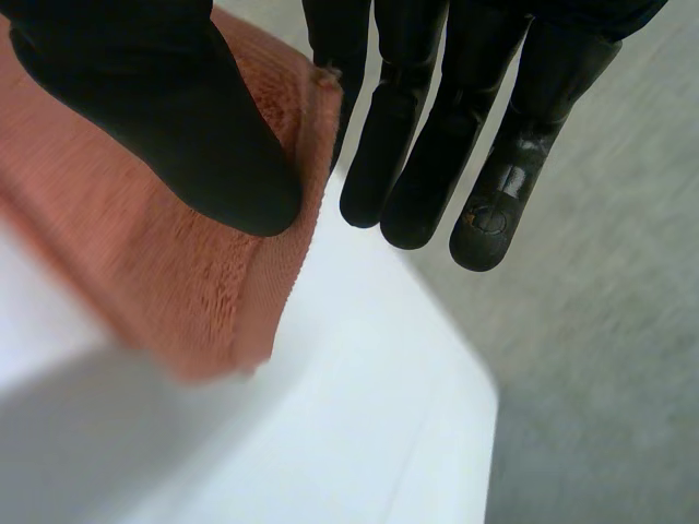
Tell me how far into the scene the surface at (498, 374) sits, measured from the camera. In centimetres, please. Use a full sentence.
The camera depth at the surface at (498, 374) is 73.1 cm.

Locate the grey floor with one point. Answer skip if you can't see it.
(612, 392)

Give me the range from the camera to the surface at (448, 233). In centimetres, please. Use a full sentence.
Seen from the camera, the surface at (448, 233) lies at a depth of 70.8 cm.

